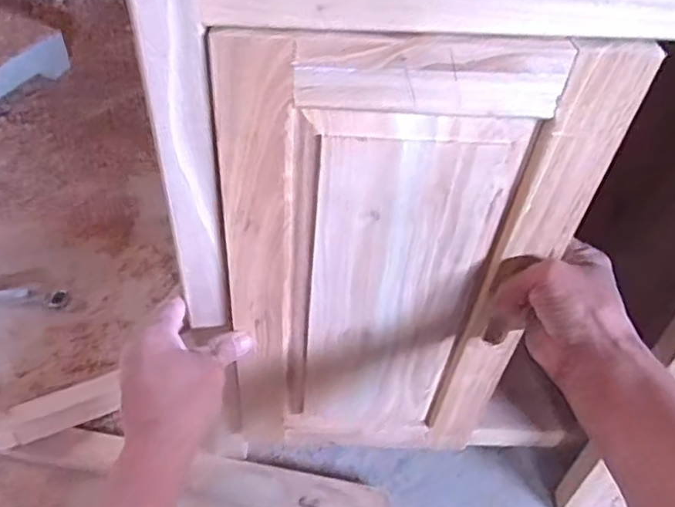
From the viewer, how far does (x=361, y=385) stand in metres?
0.57

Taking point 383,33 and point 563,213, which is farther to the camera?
point 563,213

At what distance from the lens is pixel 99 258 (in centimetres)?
91.4

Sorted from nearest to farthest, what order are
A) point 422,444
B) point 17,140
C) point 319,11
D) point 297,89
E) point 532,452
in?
point 319,11, point 297,89, point 422,444, point 532,452, point 17,140

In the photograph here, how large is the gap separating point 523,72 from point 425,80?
0.05 metres

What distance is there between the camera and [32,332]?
2.739 ft

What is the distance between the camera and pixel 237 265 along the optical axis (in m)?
0.44

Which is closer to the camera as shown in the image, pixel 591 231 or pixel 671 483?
pixel 671 483

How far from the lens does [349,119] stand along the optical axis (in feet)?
1.16

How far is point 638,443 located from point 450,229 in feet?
0.56

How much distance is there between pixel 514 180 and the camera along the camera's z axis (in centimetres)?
39.4

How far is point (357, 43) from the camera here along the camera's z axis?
0.32m

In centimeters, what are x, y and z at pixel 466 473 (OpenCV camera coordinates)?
(15.7, 26.9, 75.7)

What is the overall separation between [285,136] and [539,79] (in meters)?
0.15

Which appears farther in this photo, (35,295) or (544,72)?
(35,295)

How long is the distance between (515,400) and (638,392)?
341 mm

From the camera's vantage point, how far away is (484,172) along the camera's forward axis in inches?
15.02

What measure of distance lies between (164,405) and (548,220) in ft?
0.95

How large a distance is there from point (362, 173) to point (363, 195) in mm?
20

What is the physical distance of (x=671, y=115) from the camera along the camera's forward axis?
666 mm

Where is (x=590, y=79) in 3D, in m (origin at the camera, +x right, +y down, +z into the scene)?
(0.137, -0.094, 0.328)

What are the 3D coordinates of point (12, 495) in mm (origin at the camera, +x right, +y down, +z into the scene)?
(-385, 286, 702)

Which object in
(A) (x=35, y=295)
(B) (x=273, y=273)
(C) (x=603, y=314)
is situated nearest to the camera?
(C) (x=603, y=314)
